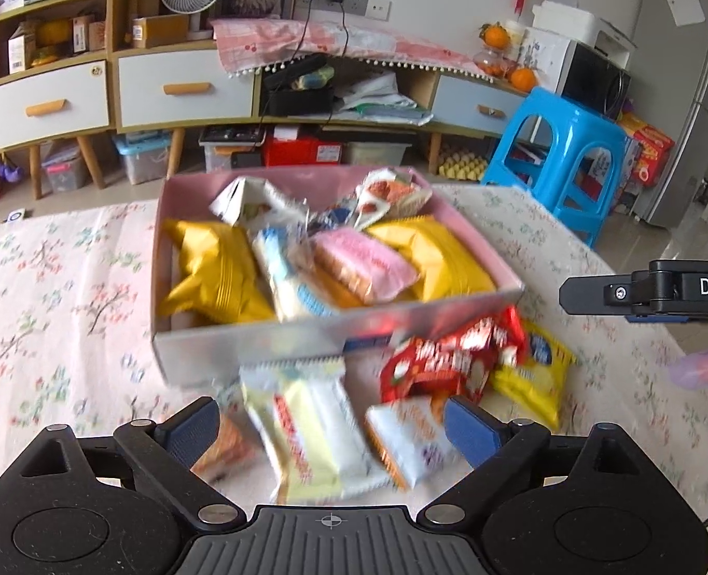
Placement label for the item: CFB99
> Of the pink packet located at (363,261) and the pale cream packet located at (304,427), which one is farther from the camera?
pink packet
> quick q: the yellow bag located at (213,277) under 0.46 metres from the cam?
yes
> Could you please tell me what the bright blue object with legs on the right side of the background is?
It is a blue plastic stool.
> What depth would a depth sensor at the camera report for the surface at (441,550), in m? Just the number.
0.049
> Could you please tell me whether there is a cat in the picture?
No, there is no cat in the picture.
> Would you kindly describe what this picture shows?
A black gripper faces a floral-covered table holding an open pink box of colourful wrapped packets, with more packets lying in front of it and a cluttered room behind.
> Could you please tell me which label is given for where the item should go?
The placement label given is CFB99.
> For this image, determine the depth of the surface at (444,10). I need it in m. Just the number.
1.122
